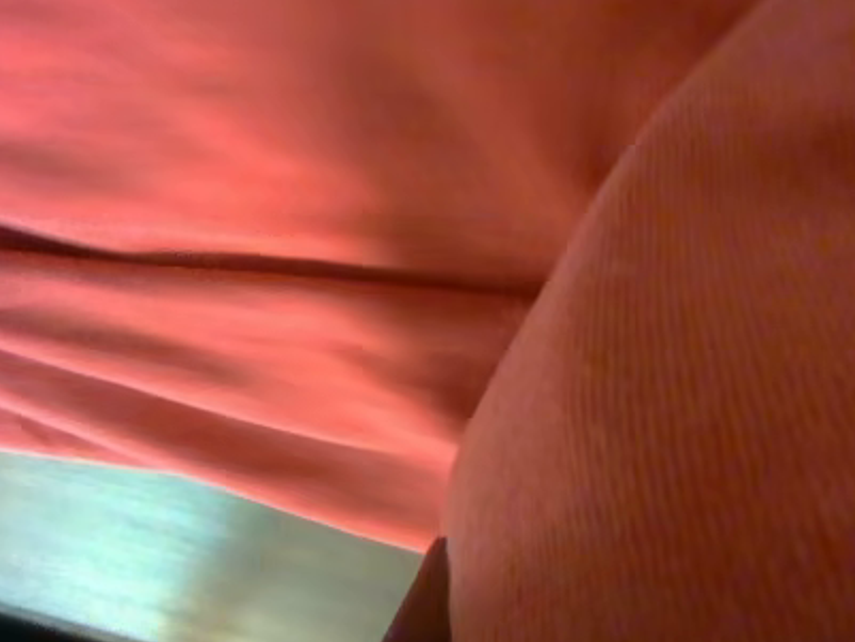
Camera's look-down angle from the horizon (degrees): 47°
